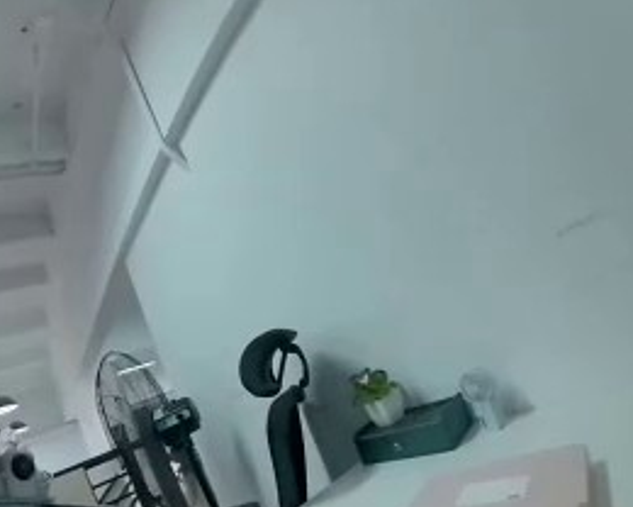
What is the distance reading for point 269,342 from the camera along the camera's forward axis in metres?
0.845

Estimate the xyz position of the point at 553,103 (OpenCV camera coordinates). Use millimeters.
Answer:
(435, -285, 631)

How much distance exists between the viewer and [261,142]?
116.3 cm

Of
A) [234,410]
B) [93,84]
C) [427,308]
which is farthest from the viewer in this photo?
[93,84]

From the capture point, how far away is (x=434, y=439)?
26.80 inches

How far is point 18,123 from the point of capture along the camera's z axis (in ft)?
7.531

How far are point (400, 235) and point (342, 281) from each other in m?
0.217

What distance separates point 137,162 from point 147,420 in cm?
123.7

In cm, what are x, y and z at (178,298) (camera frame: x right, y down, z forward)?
(-66.1, 20.5, 167.0)

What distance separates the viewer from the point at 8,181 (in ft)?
8.506

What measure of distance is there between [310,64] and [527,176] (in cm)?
63.6

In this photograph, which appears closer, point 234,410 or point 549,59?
point 549,59

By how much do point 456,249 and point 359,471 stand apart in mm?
544

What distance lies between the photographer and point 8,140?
2.226 metres

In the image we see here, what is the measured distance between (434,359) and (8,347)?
5313mm

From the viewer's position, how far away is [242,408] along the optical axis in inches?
55.33

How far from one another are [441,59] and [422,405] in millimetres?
781

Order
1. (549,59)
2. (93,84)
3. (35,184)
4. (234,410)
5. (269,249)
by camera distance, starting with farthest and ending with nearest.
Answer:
(35,184)
(93,84)
(234,410)
(269,249)
(549,59)

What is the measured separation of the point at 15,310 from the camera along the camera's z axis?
3727mm

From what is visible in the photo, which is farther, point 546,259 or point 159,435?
point 159,435

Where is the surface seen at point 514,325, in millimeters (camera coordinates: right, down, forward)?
(407, 132, 708)

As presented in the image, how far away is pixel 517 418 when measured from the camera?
671 mm
